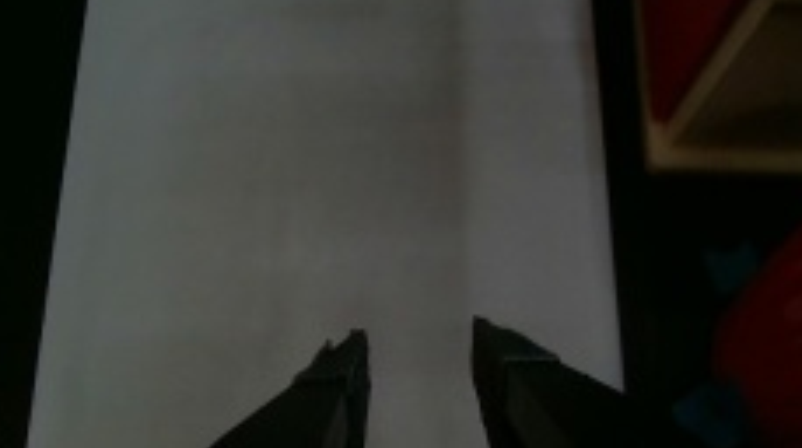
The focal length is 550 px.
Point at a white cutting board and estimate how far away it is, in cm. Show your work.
Location: (281, 145)
Opposite edges: (53, 261), (615, 337)
Size in pixels = √((615 - 53)² + (337 - 261)²) = 567 px
True size ≈ 27.5 cm
Distance = focal length × true size / size in pixels = 550 × 27.5 / 567 = 26.7 cm
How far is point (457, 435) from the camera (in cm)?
24.7
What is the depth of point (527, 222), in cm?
27.0
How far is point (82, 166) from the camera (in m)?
0.281
